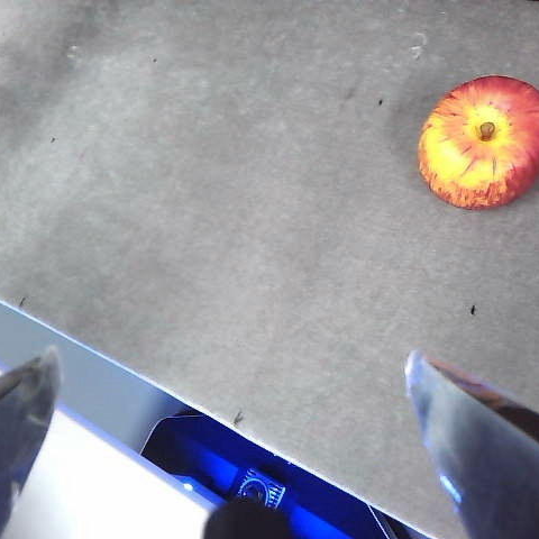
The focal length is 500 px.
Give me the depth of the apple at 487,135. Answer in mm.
276 mm
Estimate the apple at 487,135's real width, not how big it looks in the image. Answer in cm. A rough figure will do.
7 cm
